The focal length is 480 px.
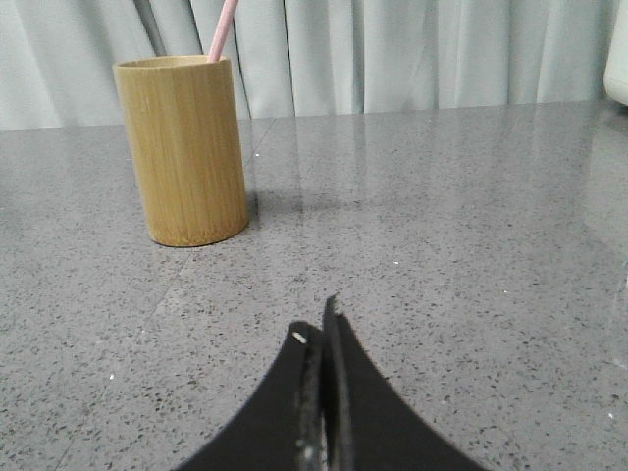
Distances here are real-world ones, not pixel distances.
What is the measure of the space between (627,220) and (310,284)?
0.24 meters

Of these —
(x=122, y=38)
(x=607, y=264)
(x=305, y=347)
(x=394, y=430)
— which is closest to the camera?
(x=394, y=430)

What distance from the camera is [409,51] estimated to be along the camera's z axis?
2.338ft

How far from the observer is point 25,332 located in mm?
282

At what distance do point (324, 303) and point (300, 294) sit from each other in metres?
0.02

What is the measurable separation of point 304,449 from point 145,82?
298 millimetres

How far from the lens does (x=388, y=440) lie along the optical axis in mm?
67

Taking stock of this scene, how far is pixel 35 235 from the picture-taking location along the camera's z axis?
0.41 m

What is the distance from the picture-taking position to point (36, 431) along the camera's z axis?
21.3 cm

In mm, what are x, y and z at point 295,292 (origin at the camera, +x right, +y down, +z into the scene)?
(-9, 43, 299)

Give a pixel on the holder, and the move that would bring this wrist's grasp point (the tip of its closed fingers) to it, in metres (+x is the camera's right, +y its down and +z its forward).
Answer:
(184,150), offset (-0.090, -0.083, 0.218)

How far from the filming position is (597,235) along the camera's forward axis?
13.46 inches

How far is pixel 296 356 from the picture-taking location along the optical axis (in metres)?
0.09

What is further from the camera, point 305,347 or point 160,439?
point 160,439

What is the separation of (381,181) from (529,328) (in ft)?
0.80

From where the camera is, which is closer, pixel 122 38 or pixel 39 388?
pixel 39 388

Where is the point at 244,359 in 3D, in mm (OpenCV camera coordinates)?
(-34, 69, 246)

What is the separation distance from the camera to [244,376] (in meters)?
0.23
